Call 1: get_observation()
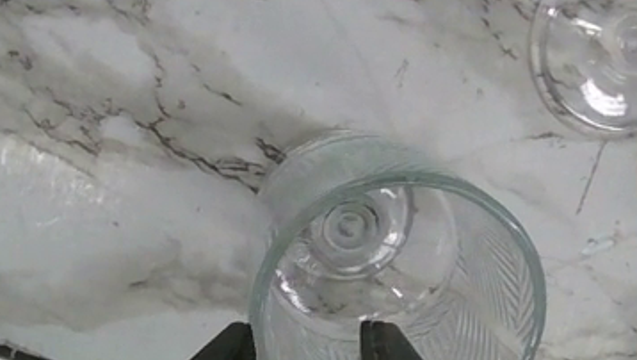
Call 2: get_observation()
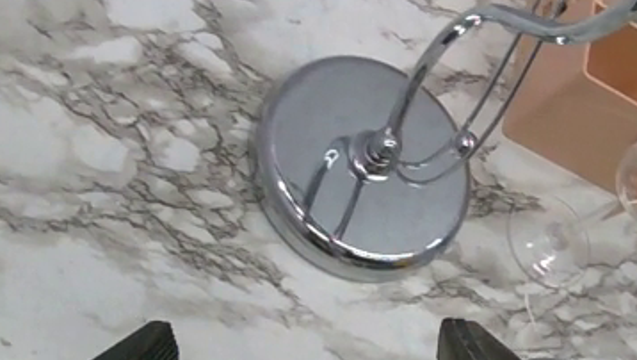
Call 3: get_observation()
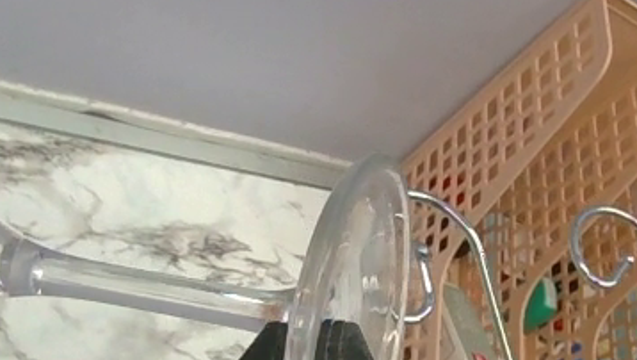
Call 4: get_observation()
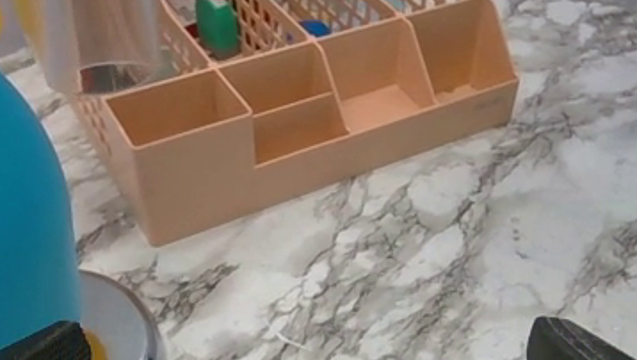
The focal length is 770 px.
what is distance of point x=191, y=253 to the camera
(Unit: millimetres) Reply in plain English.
Looks like 541 millimetres.
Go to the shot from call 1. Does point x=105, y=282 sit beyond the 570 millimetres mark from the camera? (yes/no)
No
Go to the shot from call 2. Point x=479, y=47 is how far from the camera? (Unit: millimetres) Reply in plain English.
It's roughly 574 millimetres from the lens.
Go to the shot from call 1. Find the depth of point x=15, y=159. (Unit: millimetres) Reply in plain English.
It's 265 millimetres away.
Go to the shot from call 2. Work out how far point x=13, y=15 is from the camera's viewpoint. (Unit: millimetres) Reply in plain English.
Somewhere near 443 millimetres.
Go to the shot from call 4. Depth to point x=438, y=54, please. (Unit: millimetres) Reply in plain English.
661 millimetres from the camera.
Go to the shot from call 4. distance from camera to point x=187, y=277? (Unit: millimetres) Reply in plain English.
Its depth is about 525 millimetres.
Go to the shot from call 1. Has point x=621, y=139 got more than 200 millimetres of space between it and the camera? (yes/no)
Yes
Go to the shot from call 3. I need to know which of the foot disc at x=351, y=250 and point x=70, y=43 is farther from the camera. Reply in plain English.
Point x=70, y=43 is further.
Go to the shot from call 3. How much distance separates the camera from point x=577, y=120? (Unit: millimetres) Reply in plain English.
645 millimetres.
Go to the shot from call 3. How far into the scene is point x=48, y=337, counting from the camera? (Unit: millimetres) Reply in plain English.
About 516 millimetres.
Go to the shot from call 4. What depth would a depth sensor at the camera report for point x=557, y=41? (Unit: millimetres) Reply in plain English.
The camera is 767 millimetres from point x=557, y=41.
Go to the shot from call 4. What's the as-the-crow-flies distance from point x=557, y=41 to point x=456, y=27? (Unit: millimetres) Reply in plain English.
Roughly 166 millimetres in a straight line.
